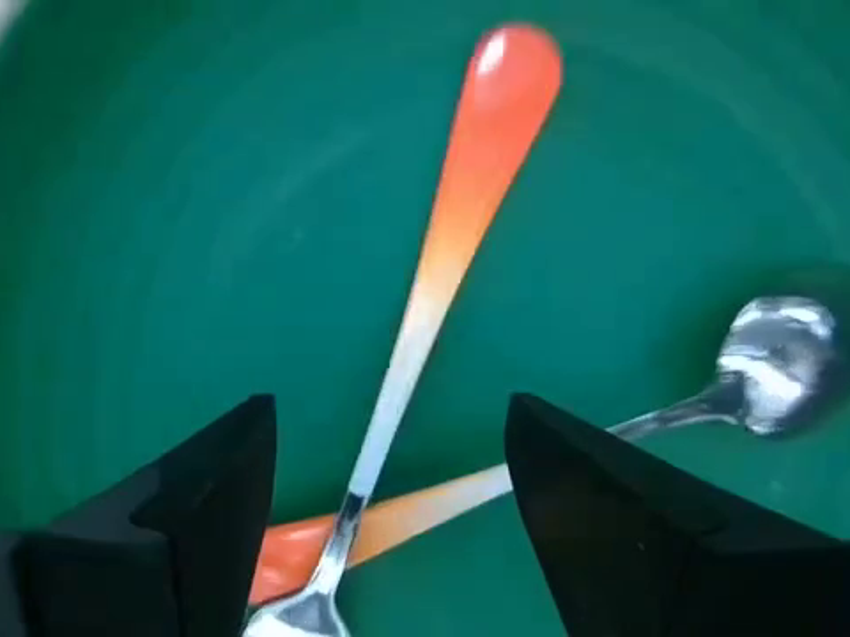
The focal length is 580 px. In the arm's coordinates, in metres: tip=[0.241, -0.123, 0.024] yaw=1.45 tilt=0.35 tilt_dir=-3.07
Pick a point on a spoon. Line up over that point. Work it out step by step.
Spoon: at (776, 361)
Going straight down, the gripper lands at: (394, 405)
Error right in the image ≈ 0.079 m
Error up in the image ≈ 0.012 m
Image right, in the arm's axes = (cos(yaw), sin(yaw)) = (cos(1.45), sin(1.45)) = (0.121, 0.993)
Image up, in the arm's axes = (-sin(yaw), cos(yaw)) = (-0.993, 0.121)
Move = error right × image right + error up × image up = 0.079 × (0.121, 0.993) + 0.012 × (-0.993, 0.121) = (-0.002, 0.080) m
Goal = tip + move = (0.241, -0.123) + (-0.002, 0.080) = (0.239, -0.043) m
Distance to move = √((-0.002)² + 0.080²) = 0.080 m
Already lined up (within 0.02 m)? 0.080 ≥ 0.02, so no
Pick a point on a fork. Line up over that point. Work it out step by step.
Fork: at (448, 230)
Going straight down, the gripper lands at: (394, 405)
Error right in the image ≈ 0.011 m
Error up in the image ≈ 0.039 m
Image right, in the arm's axes = (cos(yaw), sin(yaw)) = (cos(1.45), sin(1.45)) = (0.121, 0.993)
Image up, in the arm's axes = (-sin(yaw), cos(yaw)) = (-0.993, 0.121)
Move = error right × image right + error up × image up = 0.011 × (0.121, 0.993) + 0.039 × (-0.993, 0.121) = (-0.037, 0.016) m
Goal = tip + move = (0.241, -0.123) + (-0.037, 0.016) = (0.204, -0.107) m
Distance to move = √((-0.037)² + 0.016²) = 0.040 m
Already lined up (within 0.02 m)? 0.040 ≥ 0.02, so no
